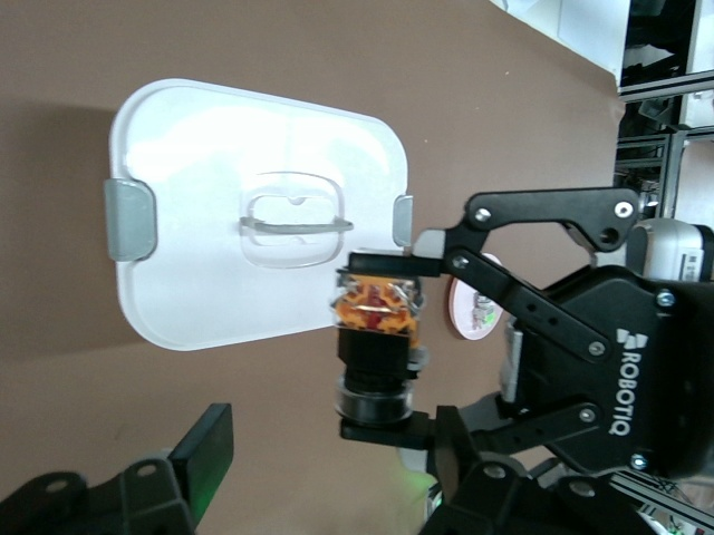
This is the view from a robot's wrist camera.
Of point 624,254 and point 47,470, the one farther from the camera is point 47,470.
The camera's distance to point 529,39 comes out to 94.4 centimetres.
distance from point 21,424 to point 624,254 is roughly 55.5 centimetres
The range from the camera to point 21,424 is 44.3 centimetres.
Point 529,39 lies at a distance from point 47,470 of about 112.4 centimetres.
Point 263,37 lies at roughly 55.6 centimetres from the camera.
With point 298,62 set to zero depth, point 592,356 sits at -42.2 centimetres.
